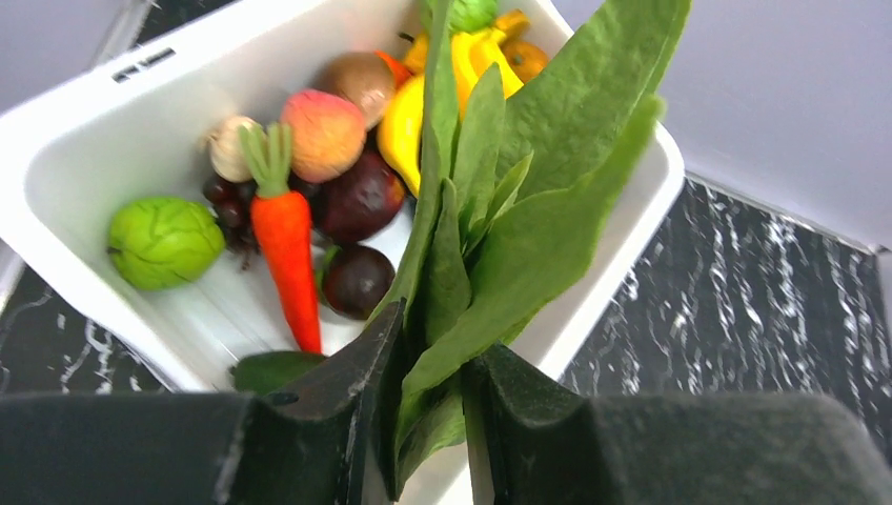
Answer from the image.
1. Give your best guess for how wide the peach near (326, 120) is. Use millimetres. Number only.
55
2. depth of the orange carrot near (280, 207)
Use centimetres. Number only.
32
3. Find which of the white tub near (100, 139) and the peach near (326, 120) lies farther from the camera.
peach
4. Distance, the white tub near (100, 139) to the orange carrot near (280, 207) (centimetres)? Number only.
11
